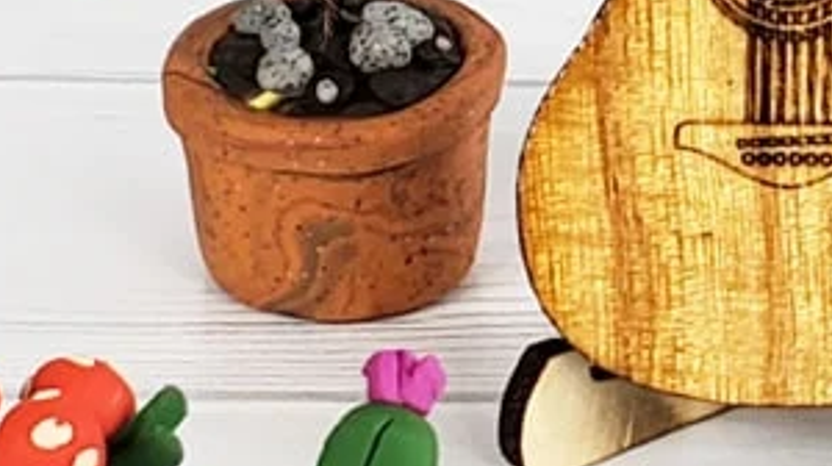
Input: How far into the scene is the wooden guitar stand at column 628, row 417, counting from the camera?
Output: 41.2 cm.
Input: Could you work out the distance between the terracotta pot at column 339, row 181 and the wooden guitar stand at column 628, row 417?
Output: 2.8 cm.
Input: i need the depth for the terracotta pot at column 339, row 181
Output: 42.1 cm.
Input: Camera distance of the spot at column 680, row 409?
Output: 41.6 cm.
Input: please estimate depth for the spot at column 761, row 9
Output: 40.1 cm.
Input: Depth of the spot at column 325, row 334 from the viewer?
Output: 42.8 cm.
